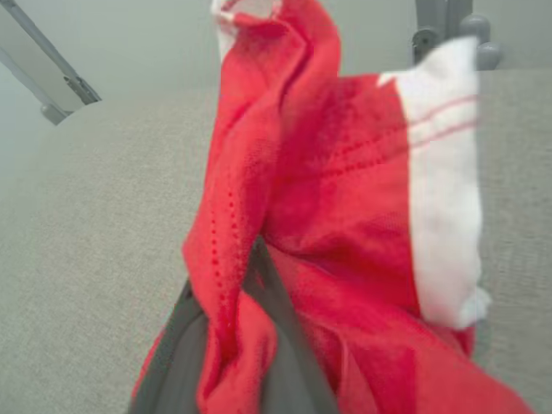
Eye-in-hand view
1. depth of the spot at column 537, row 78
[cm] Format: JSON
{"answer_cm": 28.9}
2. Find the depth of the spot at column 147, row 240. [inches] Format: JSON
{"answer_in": 11.9}
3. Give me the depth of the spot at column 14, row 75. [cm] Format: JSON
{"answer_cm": 93.5}
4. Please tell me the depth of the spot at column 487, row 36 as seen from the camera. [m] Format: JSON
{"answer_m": 0.556}
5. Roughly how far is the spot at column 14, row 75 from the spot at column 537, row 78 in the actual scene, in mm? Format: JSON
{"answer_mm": 1177}
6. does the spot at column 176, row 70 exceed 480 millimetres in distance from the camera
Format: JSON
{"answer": true}
